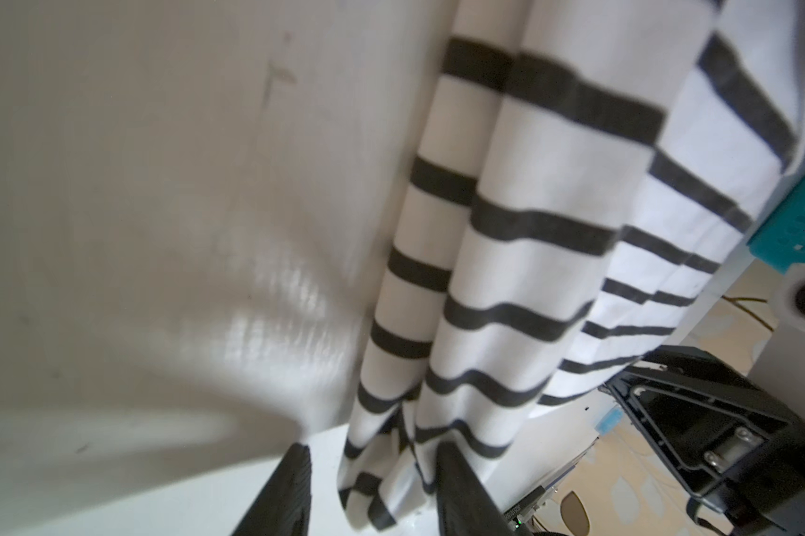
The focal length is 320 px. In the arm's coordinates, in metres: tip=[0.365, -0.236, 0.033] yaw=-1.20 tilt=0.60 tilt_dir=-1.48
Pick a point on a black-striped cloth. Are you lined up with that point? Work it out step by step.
Black-striped cloth: at (619, 121)
Going straight down, the gripper lands at: (375, 460)
Error right in the picture ≈ 0.040 m
Error up in the picture ≈ 0.085 m
Picture right, in the arm's axes = (cos(yaw), sin(yaw)) = (cos(-1.20), sin(-1.20)) = (0.362, -0.932)
Picture up, in the arm's axes = (-sin(yaw), cos(yaw)) = (0.932, 0.362)
Move = error right * picture right + error up * picture up = 0.040 * (0.362, -0.932) + 0.085 * (0.932, 0.362) = (0.094, -0.007) m
New position = tip + move = (0.365, -0.236) + (0.094, -0.007) = (0.459, -0.243) m
Distance to move = sqrt(0.094^2 + (-0.007)^2) = 0.094 m
Lined up (within 0.02 m)? 0.094 >= 0.02, so no
